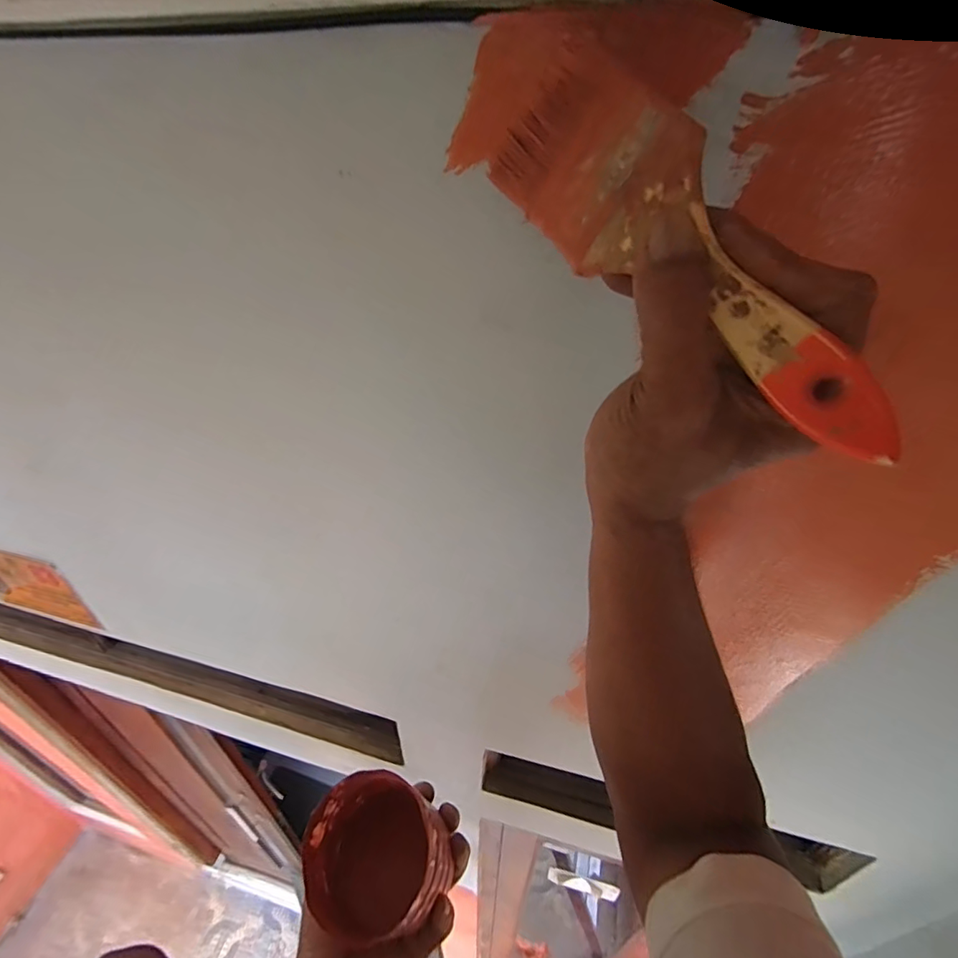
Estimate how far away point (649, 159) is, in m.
0.17
